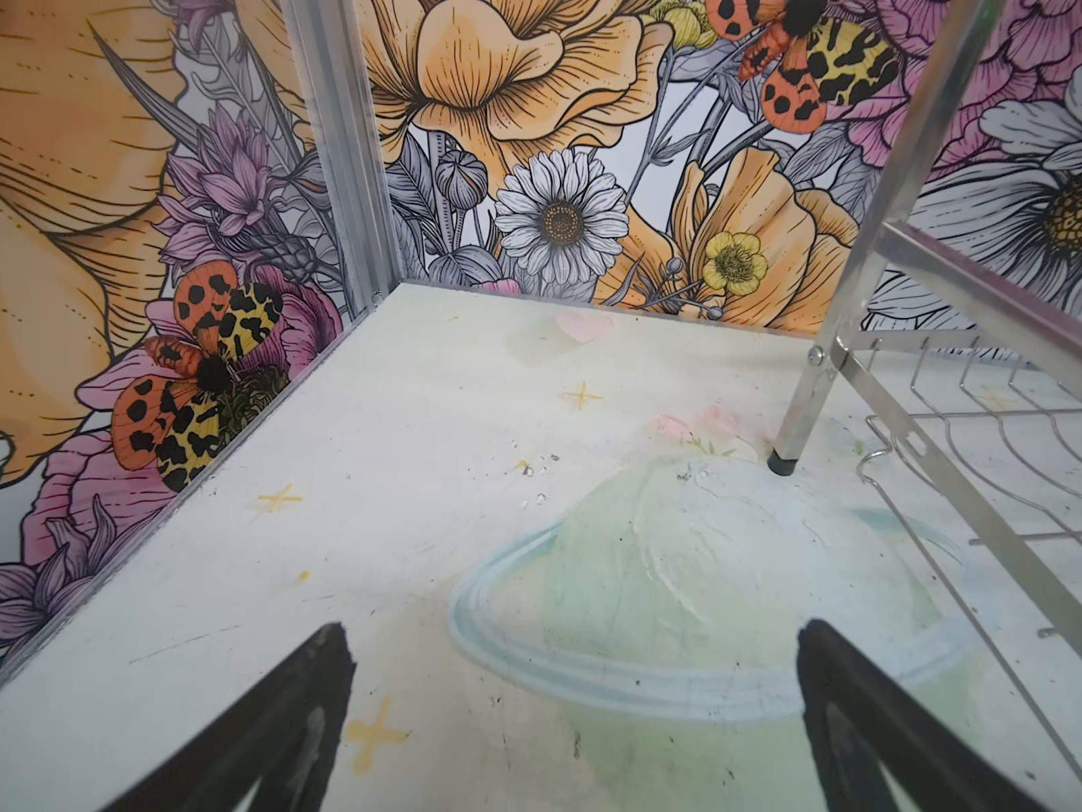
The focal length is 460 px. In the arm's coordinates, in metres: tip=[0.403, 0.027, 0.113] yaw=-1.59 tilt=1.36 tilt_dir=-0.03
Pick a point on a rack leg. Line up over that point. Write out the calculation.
Rack leg: at (782, 461)
Spot straight below the gripper: (562, 791)
Offset right in the image ≈ 0.131 m
Offset up in the image ≈ 0.151 m
Image right, in the arm's axes = (cos(yaw), sin(yaw)) = (cos(-1.59), sin(-1.59)) = (-0.019, -1.000)
Image up, in the arm's axes = (-sin(yaw), cos(yaw)) = (1.000, -0.019)
Move = offset right · image right + offset up · image up = 0.131 · (-0.019, -1.000) + 0.151 · (1.000, -0.019) = (0.149, -0.134) m
Target = tip + move = (0.403, 0.027) + (0.149, -0.134) = (0.552, -0.107) m
Distance to move = √(0.149² + (-0.134)²) = 0.200 m
Lined up before moving (within 0.02 m)? 0.200 ≥ 0.02, so no
